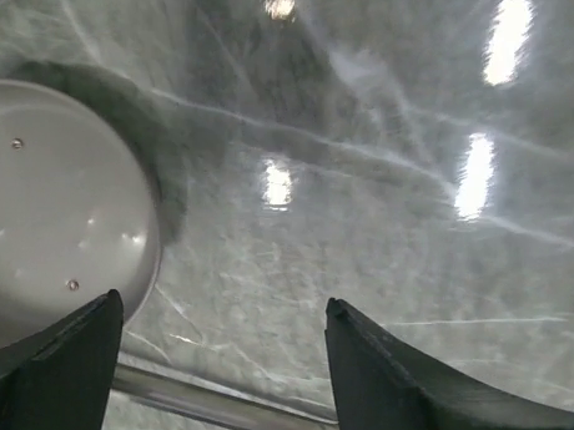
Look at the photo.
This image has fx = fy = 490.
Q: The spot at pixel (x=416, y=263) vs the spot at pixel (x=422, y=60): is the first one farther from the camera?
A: yep
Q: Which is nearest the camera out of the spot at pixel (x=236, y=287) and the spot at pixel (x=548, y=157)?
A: spot at pixel (x=548, y=157)
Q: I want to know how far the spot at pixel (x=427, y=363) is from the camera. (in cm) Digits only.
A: 9.6
